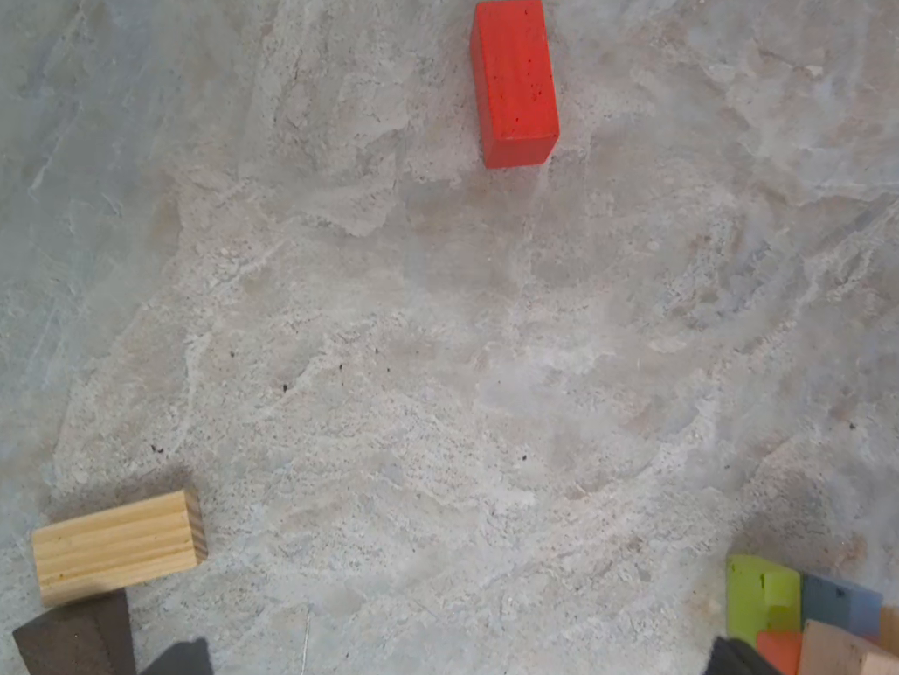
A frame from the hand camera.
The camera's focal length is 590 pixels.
Using depth, how far is the red block near <508, 31> from the dark brown wood block near <76, 640>, in m? -> 0.285 m or so.
How wide must the gripper open to fit around the lime green bar, in m? -> 0.029 m wide.
depth of the lime green bar
Report lengths in m. -> Estimated at 0.238 m.
